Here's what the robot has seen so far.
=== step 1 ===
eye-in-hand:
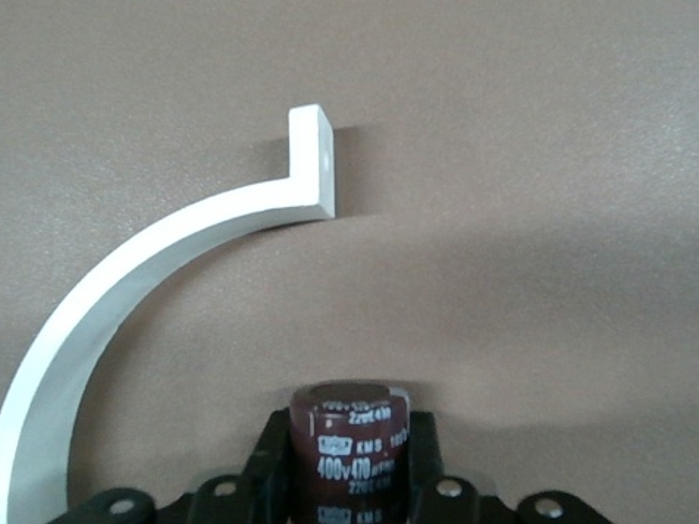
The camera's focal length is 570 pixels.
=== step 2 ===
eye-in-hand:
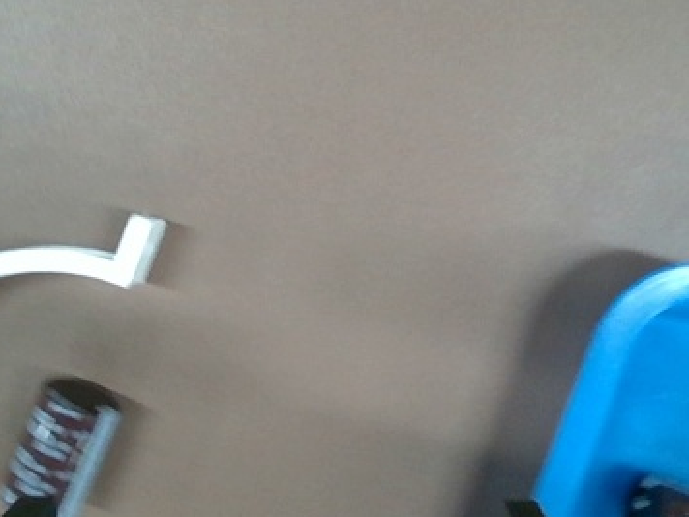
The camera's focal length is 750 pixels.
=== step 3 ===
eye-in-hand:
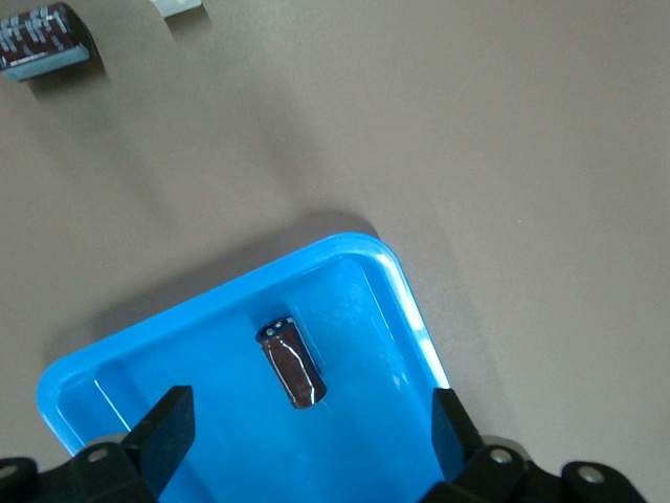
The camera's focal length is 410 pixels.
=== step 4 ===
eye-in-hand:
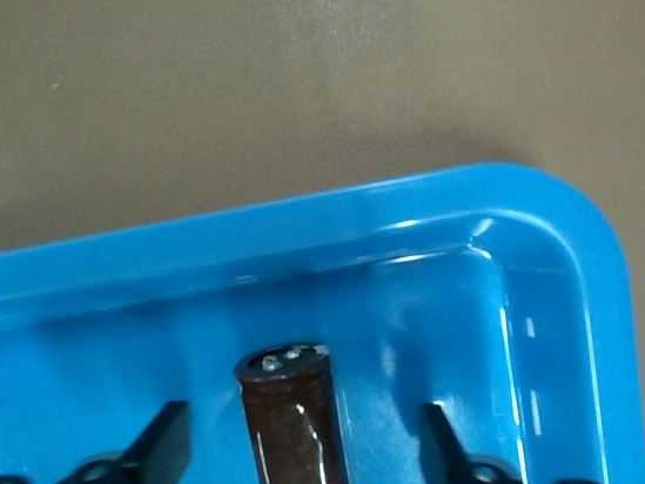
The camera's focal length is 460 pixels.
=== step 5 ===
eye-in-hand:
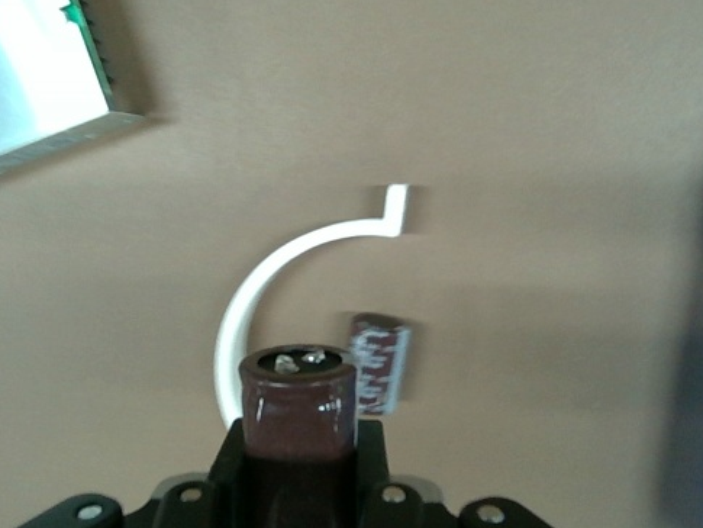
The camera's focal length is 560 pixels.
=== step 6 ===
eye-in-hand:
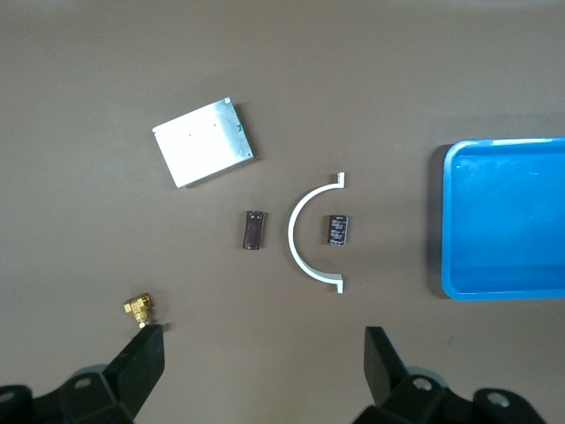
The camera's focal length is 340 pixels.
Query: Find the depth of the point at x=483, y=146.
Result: 53.8 centimeters.
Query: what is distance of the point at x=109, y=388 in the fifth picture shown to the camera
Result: 33.6 centimeters.
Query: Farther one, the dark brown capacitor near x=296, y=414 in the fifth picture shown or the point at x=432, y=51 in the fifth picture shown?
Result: The point at x=432, y=51 in the fifth picture shown.
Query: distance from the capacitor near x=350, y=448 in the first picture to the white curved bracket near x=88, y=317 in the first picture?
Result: 7.1 centimeters.
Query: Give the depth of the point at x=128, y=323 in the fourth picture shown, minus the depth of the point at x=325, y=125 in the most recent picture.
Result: -41.0 centimeters.
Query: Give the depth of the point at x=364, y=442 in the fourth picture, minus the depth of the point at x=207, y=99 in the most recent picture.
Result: -40.4 centimeters.
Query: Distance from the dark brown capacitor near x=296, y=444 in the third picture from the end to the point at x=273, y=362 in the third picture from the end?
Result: 2.4 centimeters.
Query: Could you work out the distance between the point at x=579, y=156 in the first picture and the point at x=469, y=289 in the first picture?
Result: 4.8 centimeters.
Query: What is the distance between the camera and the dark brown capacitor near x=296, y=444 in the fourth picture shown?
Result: 12.8 centimeters.
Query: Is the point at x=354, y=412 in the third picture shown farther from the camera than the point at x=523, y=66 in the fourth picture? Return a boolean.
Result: True
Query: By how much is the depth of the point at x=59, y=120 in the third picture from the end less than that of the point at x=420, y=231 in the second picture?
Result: 13.4 centimeters.
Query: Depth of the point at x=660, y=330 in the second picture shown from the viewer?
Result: 29.3 centimeters.
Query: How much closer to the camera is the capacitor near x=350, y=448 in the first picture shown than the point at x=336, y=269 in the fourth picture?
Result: 2.1 centimeters.
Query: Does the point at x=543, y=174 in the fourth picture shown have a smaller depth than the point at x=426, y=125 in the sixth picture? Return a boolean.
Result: True
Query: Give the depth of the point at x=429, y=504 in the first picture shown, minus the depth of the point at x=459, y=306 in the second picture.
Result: -17.8 centimeters.
